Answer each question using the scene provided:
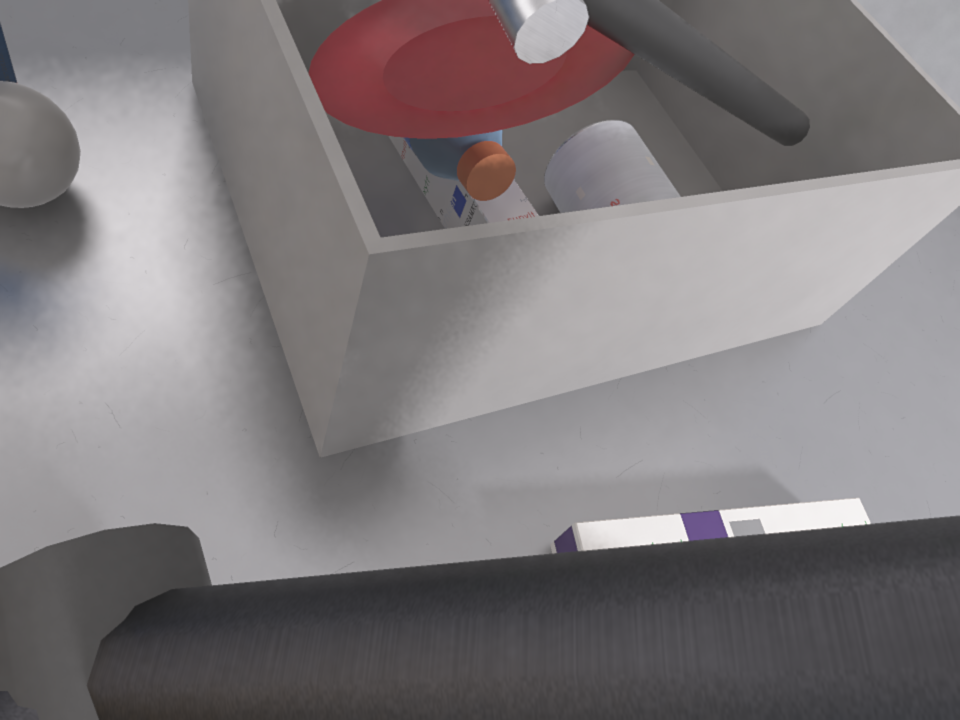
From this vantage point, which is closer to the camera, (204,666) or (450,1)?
(204,666)

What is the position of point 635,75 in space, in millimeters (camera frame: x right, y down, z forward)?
(144, -264, 671)

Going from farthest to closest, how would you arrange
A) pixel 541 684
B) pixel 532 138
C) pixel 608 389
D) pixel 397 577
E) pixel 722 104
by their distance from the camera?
1. pixel 532 138
2. pixel 608 389
3. pixel 722 104
4. pixel 397 577
5. pixel 541 684

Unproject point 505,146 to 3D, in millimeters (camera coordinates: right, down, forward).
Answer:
(20, -167, 564)

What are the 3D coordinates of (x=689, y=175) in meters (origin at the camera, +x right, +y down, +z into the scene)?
(0.177, -0.156, 0.612)

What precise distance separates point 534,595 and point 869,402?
44.5cm

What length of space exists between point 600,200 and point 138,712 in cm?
37.8

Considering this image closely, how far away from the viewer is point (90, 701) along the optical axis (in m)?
0.23

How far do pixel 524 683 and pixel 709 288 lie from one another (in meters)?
0.29

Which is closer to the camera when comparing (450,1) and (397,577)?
(397,577)

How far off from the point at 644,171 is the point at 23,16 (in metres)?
0.44

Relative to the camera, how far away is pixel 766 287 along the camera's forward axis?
1.449 ft

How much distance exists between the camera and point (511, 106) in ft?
1.16

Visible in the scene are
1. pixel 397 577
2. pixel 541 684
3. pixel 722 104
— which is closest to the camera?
pixel 541 684

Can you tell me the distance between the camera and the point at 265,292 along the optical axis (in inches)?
16.88

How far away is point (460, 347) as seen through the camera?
34.3 cm

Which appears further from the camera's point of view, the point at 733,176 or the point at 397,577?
the point at 733,176

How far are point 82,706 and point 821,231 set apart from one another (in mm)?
400

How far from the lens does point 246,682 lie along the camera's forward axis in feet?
0.66

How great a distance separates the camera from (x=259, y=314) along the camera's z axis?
42.5 cm

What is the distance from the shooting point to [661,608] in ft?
0.53

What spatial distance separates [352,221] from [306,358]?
126mm

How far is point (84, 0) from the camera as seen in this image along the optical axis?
52.3 centimetres
